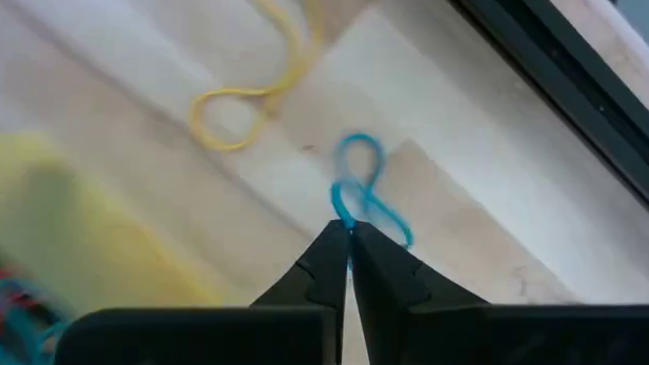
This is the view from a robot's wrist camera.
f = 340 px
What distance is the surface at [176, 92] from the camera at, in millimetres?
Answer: 169 millimetres
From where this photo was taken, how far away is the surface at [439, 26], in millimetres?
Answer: 148 millimetres
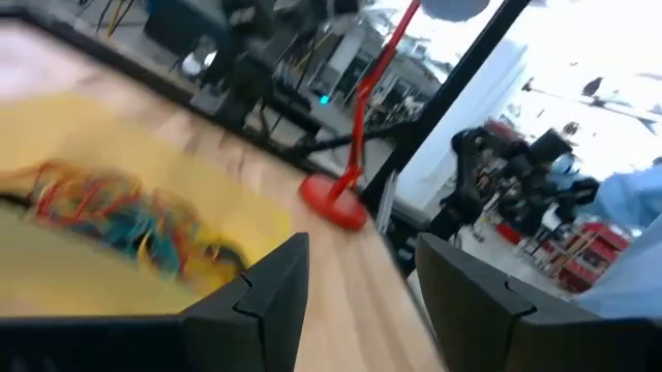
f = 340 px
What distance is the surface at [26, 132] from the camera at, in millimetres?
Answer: 339 millimetres
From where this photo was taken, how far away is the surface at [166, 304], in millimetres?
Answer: 268 millimetres
